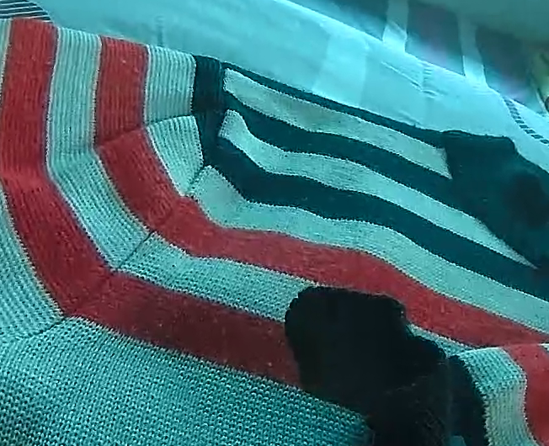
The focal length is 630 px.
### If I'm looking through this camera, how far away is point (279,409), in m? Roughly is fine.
Roughly 0.15 metres from the viewpoint.

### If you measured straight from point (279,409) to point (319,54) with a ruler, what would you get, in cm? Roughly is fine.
It comes to 23 centimetres.

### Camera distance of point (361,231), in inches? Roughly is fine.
About 9 inches.

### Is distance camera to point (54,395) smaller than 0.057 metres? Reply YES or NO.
NO

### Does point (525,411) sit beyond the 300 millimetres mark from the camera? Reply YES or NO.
NO

